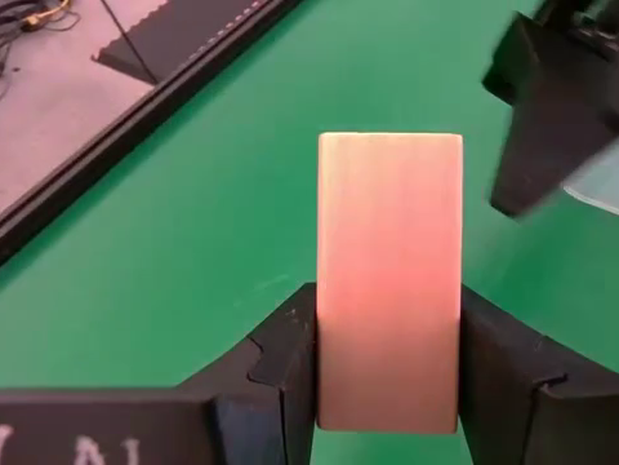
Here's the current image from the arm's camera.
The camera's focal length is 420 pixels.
Question: whats closer to the camera the surface at column 566, row 335 or the surface at column 9, row 193
Reply in plain English.
Answer: The nearer one is the surface at column 566, row 335.

Question: For the surface at column 201, row 204 and the surface at column 586, row 26, which is farther from the camera? Reply in plain English.
Answer: the surface at column 201, row 204

Question: I need to know which of the surface at column 479, row 428 and the surface at column 59, row 52 is farther from the camera. Reply in plain English.
Answer: The surface at column 59, row 52 is farther.

